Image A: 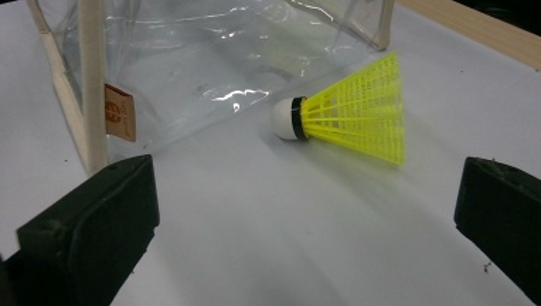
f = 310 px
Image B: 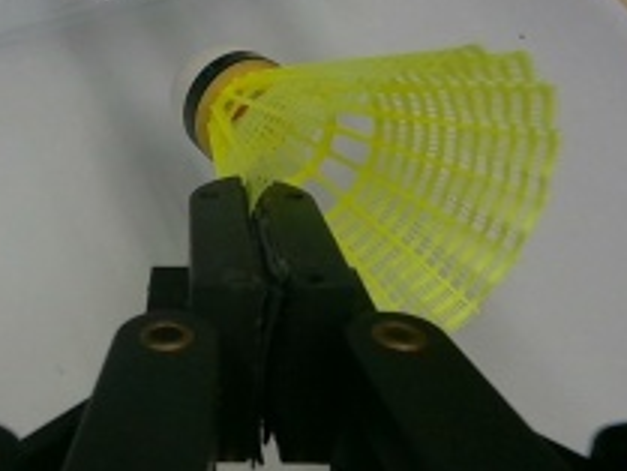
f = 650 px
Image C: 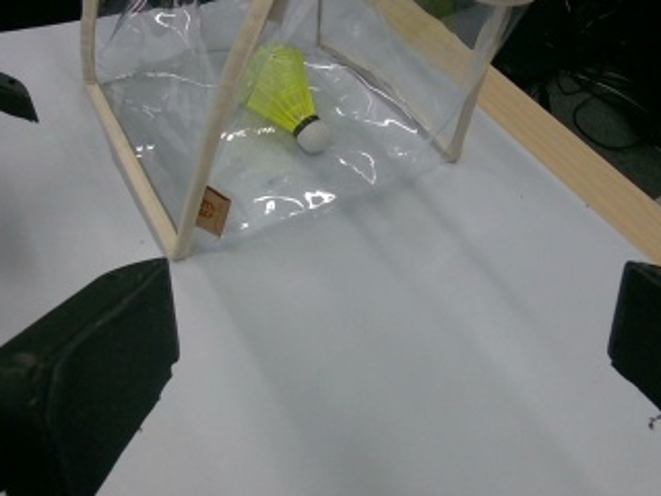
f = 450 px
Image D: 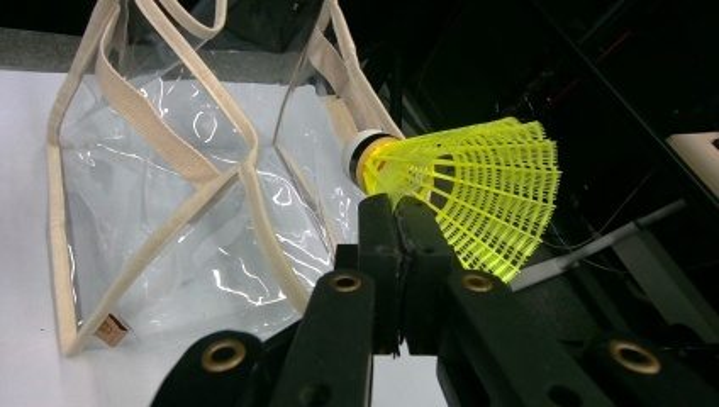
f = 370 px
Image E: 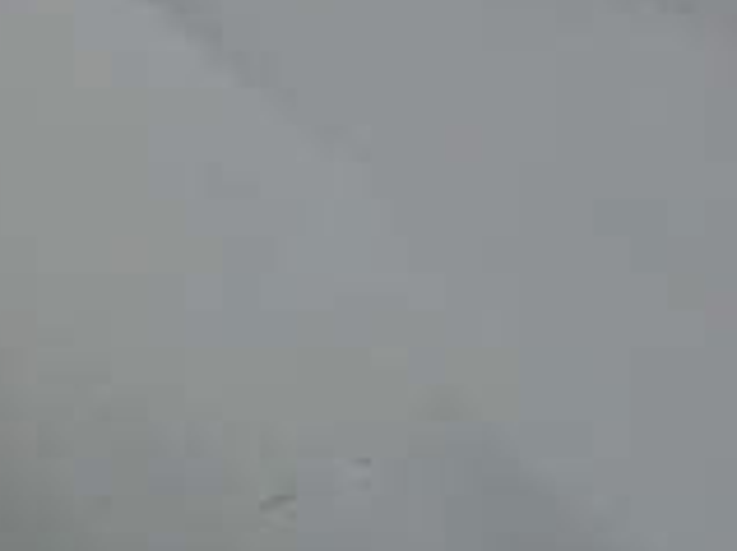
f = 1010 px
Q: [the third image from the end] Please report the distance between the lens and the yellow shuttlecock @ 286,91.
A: About 36.0 cm.
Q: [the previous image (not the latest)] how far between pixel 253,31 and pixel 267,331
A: Roughly 28.2 cm.
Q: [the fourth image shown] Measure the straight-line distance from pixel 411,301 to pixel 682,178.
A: Looks like 93.0 cm.
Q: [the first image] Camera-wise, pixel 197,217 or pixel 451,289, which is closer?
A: Pixel 451,289, by the look of it.
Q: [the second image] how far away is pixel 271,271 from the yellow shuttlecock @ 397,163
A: Around 6.2 cm, point to point.
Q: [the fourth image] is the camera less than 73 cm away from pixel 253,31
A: Yes
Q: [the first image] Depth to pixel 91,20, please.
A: It's about 14.4 cm away.
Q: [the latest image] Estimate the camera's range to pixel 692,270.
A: Depth: 25.2 cm.
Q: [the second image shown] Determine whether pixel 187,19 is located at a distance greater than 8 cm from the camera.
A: Yes
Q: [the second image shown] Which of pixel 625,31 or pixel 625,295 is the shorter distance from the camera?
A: I'd say pixel 625,295.
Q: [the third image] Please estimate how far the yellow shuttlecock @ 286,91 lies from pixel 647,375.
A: Estimated: 33.1 cm.
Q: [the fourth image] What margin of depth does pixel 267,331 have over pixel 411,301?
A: Roughly 25.9 cm.
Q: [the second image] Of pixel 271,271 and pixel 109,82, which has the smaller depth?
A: Looks like pixel 271,271.
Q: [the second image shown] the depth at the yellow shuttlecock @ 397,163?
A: It's 13.8 cm away.
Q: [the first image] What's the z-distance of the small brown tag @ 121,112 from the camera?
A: Somewhere near 17.0 cm.
